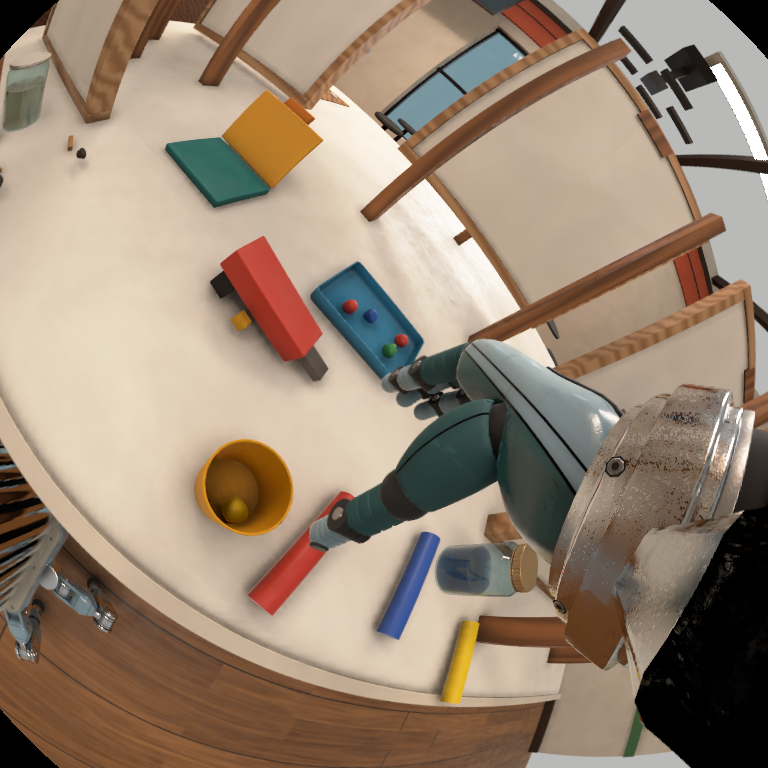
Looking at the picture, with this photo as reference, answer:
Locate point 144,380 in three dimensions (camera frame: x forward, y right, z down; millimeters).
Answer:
(260, -263, -4)

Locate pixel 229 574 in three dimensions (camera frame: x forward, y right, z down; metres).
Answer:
(0.251, -0.166, 0.204)

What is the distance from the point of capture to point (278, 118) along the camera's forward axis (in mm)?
409

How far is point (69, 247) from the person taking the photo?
8.09 inches

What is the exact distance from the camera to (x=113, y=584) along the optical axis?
0.520 meters

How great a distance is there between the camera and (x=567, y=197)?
2.349 ft

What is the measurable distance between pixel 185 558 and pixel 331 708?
133.5 cm

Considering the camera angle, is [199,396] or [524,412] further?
[199,396]

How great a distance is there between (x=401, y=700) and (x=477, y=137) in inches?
43.25

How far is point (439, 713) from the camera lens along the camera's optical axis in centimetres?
103.0

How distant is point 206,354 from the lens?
1.070 feet

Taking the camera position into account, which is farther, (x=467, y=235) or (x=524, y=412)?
(x=467, y=235)

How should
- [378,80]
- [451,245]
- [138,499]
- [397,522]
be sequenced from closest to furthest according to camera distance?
1. [397,522]
2. [138,499]
3. [451,245]
4. [378,80]

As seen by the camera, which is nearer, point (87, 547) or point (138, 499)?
point (87, 547)

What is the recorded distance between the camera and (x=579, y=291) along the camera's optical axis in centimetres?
62.3

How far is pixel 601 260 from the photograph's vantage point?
30.92 inches

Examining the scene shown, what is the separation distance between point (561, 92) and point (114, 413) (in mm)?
1259

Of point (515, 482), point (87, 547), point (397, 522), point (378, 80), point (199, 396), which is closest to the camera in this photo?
point (515, 482)

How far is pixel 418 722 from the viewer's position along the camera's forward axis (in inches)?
36.47

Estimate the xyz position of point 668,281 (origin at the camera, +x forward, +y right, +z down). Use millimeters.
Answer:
(3029, 4414, -1590)

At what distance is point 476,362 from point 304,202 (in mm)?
640

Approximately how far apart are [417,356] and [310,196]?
1.461 ft

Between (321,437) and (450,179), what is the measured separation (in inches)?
36.20
